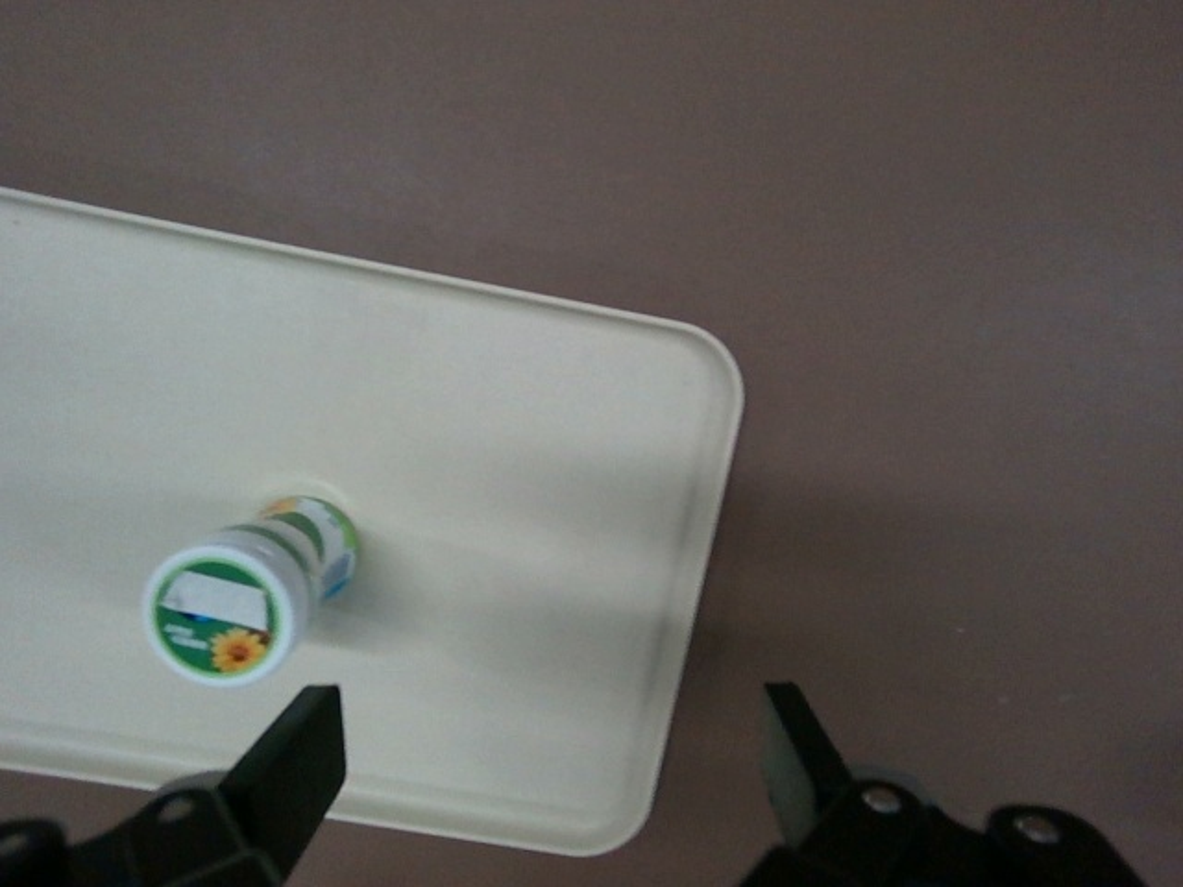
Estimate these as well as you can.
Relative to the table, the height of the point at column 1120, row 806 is 0 mm.
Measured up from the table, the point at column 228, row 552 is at 91 mm.
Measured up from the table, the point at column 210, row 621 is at 92 mm.
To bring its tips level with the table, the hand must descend 187 mm.
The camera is 332 mm above the table.
